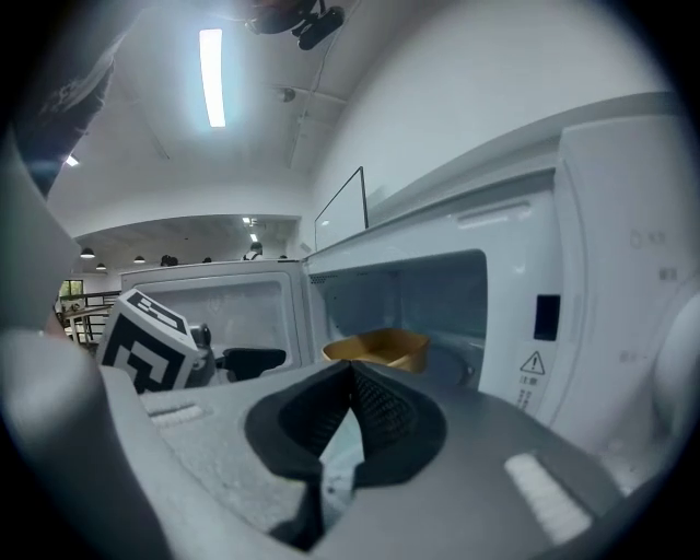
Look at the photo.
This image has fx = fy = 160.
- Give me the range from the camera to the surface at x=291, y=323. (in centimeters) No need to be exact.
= 30
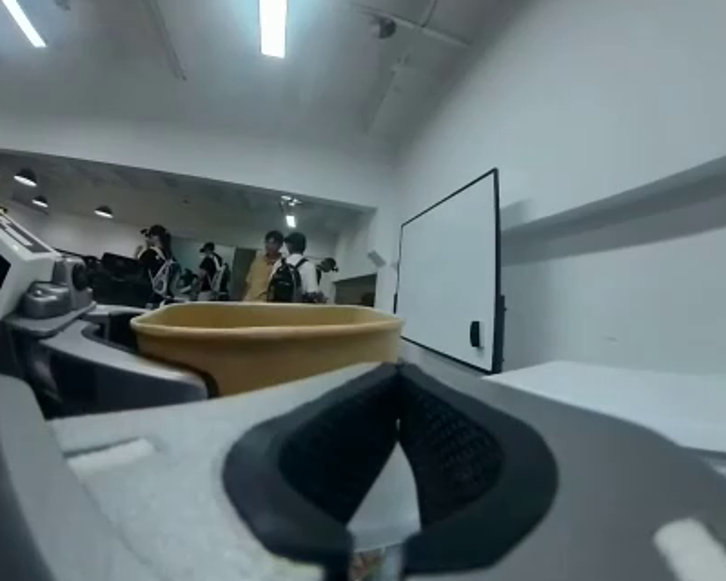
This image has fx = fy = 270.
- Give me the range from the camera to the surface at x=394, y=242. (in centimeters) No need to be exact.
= 313
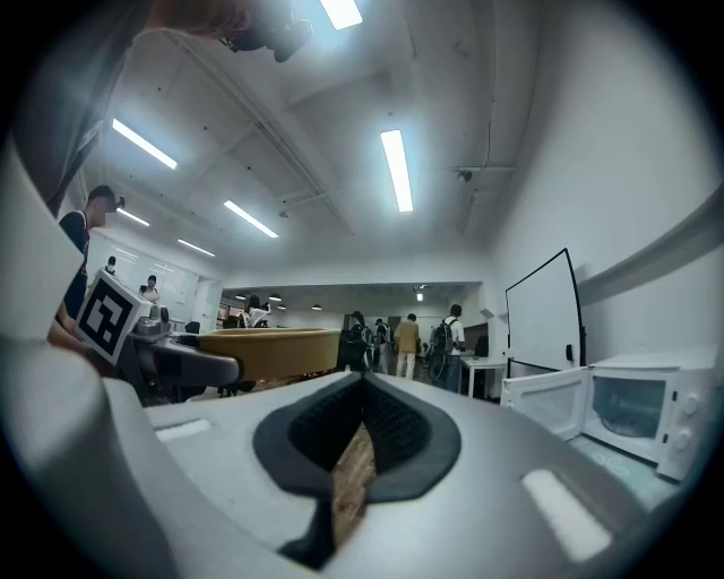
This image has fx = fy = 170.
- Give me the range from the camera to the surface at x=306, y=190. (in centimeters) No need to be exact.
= 301
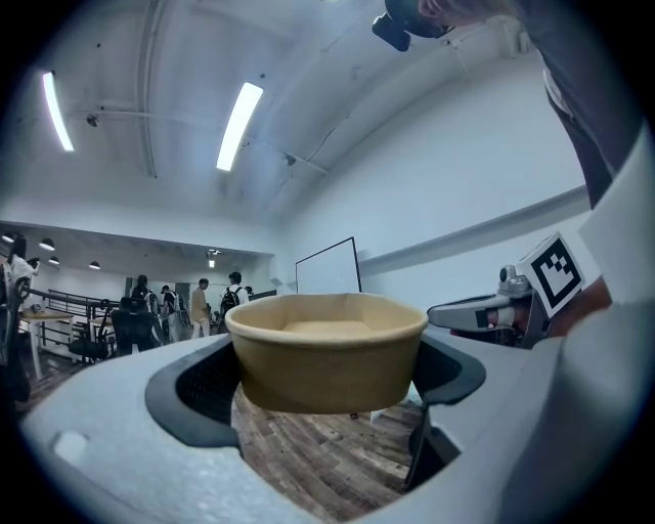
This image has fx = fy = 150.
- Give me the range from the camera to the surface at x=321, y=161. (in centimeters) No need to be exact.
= 223
